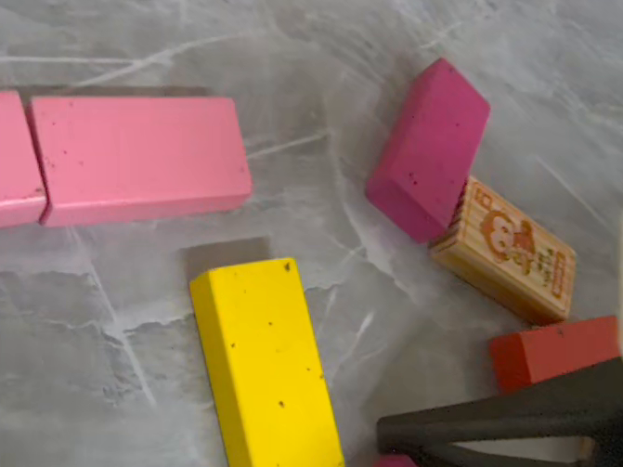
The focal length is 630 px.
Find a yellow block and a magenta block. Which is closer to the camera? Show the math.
Yellow block: at (272, 402), depth ~ 17.3 cm
Magenta block: at (427, 162), depth ~ 22.1 cm
Depths: 17.3 < 22.1
Closer to the camera: yellow block
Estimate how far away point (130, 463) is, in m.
0.167
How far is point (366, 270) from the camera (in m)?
0.218
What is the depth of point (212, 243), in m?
0.192
